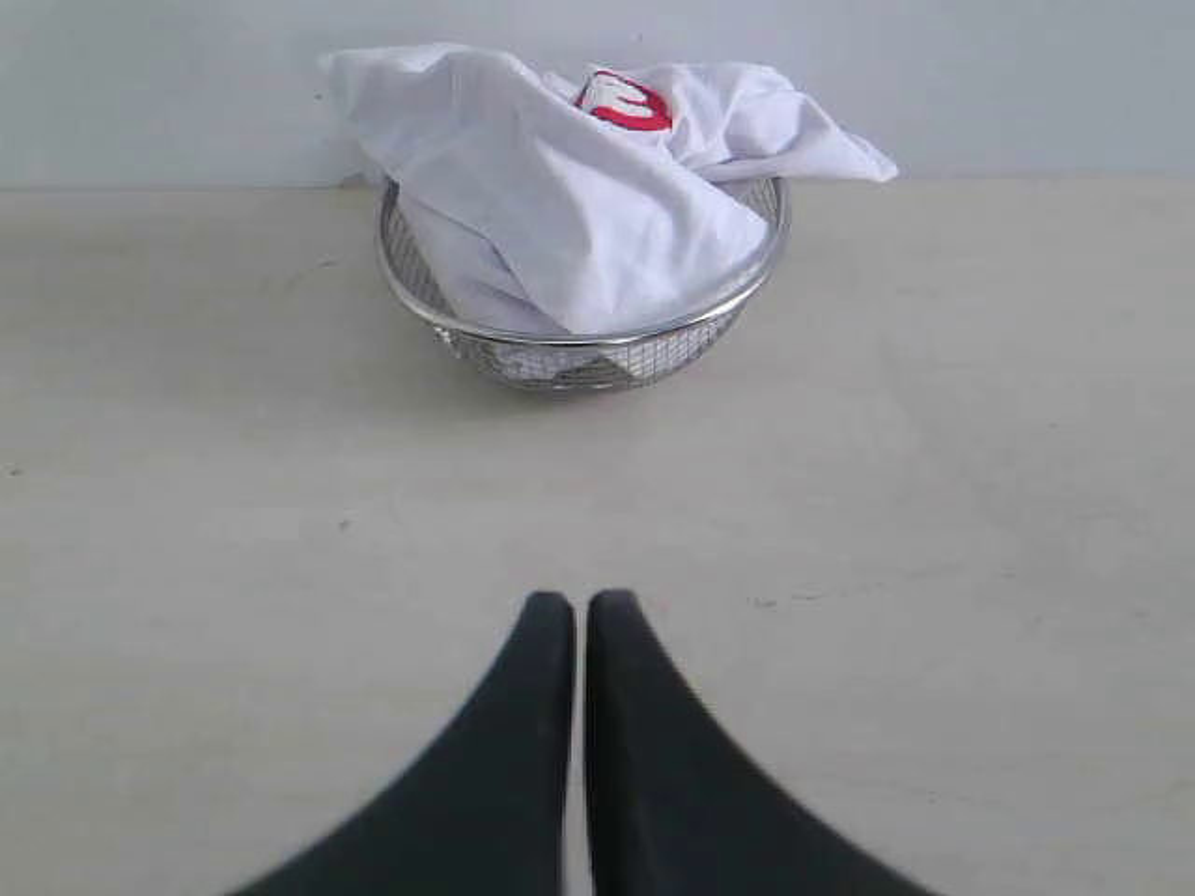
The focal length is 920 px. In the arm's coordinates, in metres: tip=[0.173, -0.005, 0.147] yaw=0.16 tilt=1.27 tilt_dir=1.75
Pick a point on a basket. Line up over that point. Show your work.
Basket: pixel (581, 353)
Where the gripper would land: below the picture
Offset right in the picture: about -0.010 m
Offset up in the picture: about 0.244 m
Picture right, in the arm's axes = (cos(yaw), sin(yaw)) = (cos(0.16), sin(0.16)) = (0.987, 0.159)
Picture up, in the arm's axes = (-sin(yaw), cos(yaw)) = (-0.159, 0.987)
Move = offset right * picture right + offset up * picture up = -0.010 * (0.987, 0.159) + 0.244 * (-0.159, 0.987) = (-0.049, 0.239) m
Target = tip + move = (0.173, -0.005) + (-0.049, 0.239) = (0.124, 0.234) m
Length of the move = sqrt((-0.049)^2 + 0.239^2) = 0.244 m
Already lined up (within 0.02 m)? 0.244 >= 0.02, so no
